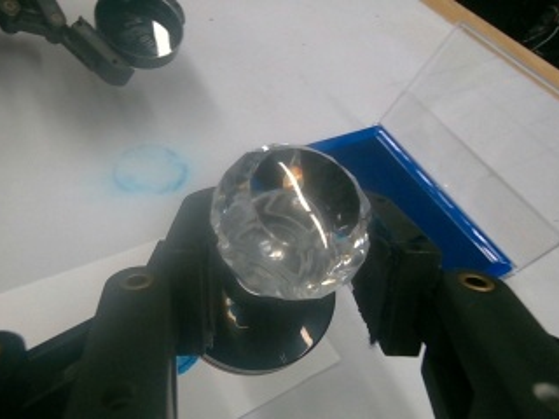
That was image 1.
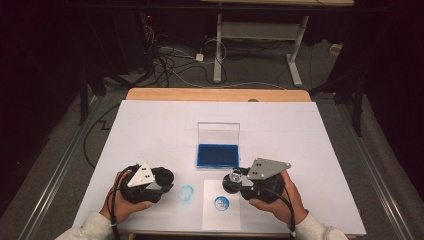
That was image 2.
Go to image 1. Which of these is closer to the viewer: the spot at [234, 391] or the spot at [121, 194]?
The spot at [234, 391].
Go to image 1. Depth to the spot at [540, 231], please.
277 mm.
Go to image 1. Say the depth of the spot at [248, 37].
367 mm.
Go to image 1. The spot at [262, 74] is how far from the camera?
334 mm.
